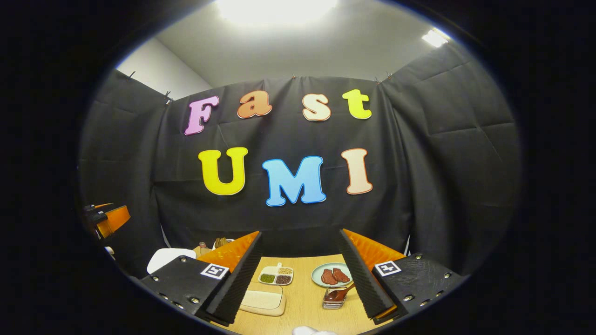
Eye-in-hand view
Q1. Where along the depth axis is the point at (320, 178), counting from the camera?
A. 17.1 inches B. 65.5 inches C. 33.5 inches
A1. C.

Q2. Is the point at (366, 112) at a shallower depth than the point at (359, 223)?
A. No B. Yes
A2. A.

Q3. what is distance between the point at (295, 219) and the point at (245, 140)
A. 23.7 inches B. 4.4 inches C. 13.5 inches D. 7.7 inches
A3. A.

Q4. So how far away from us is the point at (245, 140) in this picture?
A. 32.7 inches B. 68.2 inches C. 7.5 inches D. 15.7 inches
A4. A.

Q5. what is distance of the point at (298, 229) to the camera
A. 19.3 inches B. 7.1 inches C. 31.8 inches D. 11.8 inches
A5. C.

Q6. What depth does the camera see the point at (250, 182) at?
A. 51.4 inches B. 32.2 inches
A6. B.

